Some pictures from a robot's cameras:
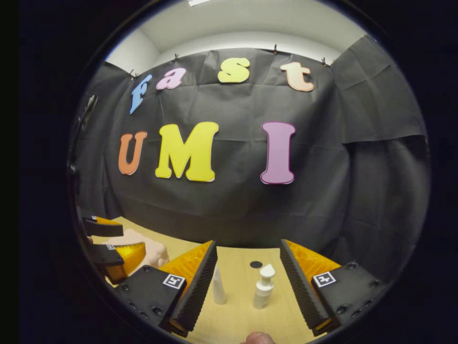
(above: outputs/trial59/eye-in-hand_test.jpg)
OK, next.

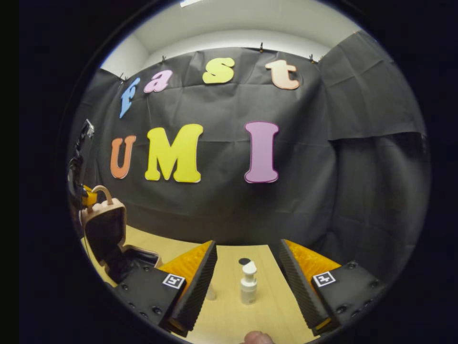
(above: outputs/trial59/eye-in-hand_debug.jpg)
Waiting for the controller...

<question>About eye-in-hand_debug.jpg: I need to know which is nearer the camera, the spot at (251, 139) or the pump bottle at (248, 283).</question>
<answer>The spot at (251, 139) and the pump bottle at (248, 283) differ in depth, and the closer of them is the pump bottle at (248, 283).</answer>
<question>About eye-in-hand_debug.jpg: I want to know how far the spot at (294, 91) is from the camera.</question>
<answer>The spot at (294, 91) is at a depth of 0.745 m.</answer>
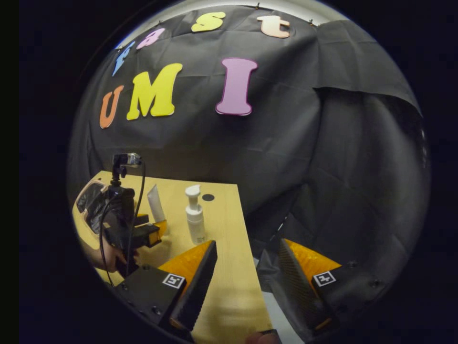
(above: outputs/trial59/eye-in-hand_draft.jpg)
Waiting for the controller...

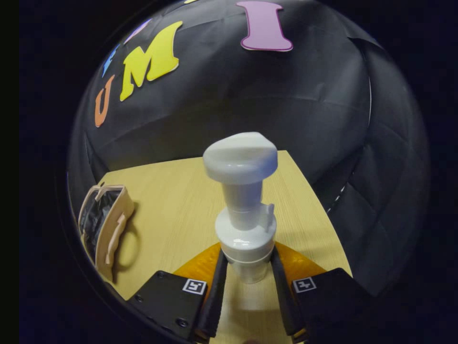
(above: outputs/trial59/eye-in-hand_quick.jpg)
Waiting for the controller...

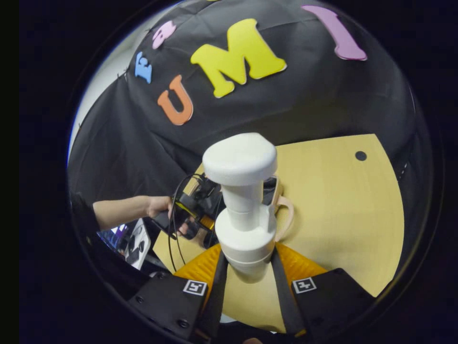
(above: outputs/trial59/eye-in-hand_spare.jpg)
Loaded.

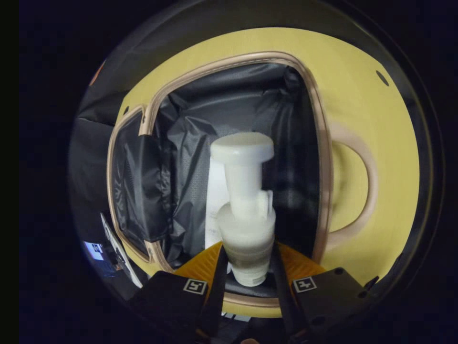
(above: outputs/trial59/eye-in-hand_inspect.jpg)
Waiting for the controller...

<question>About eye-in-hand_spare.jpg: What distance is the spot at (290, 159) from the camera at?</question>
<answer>The spot at (290, 159) lies at roughly 0.663 m from the camera.</answer>
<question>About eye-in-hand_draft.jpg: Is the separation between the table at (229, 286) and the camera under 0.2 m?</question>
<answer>No</answer>
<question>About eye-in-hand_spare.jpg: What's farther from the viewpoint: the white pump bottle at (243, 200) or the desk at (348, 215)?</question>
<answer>Between the white pump bottle at (243, 200) and the desk at (348, 215), the greater distance from the camera belongs to the desk.</answer>
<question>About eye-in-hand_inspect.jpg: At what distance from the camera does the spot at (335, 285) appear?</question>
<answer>The z-distance from the camera to the spot at (335, 285) is 0.048 m.</answer>
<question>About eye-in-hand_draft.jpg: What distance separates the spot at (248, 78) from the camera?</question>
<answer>Looking through the camera, the spot at (248, 78) is about 0.643 m away.</answer>
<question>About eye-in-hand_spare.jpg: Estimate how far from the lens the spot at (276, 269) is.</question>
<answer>The spot at (276, 269) lies at roughly 0.089 m from the camera.</answer>
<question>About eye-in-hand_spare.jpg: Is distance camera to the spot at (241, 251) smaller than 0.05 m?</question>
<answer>No</answer>
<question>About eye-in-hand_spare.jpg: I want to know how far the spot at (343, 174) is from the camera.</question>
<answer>The spot at (343, 174) sits 0.447 m from the camera.</answer>
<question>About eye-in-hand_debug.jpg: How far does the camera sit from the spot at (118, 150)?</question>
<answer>The spot at (118, 150) appears at a camera distance of 0.827 m.</answer>
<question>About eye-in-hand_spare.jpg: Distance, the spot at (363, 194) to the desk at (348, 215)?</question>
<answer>The Euclidean distance from the spot at (363, 194) to the desk at (348, 215) measures 0.095 m.</answer>
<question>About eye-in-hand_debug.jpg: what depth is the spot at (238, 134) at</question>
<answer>The depth of the spot at (238, 134) is 0.769 m.</answer>
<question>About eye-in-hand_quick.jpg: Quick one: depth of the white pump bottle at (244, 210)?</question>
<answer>From the lens, the white pump bottle at (244, 210) is about 0.081 m away.</answer>
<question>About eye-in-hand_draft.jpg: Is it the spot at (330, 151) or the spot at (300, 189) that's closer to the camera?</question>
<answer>In the depth comparison of the spot at (330, 151) and the spot at (300, 189), the closer one is the spot at (330, 151).</answer>
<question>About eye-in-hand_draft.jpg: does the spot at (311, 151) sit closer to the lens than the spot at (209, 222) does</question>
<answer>No</answer>
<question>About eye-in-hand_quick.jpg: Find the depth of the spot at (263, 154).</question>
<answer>The distance from the camera to the spot at (263, 154) is 0.068 m.</answer>
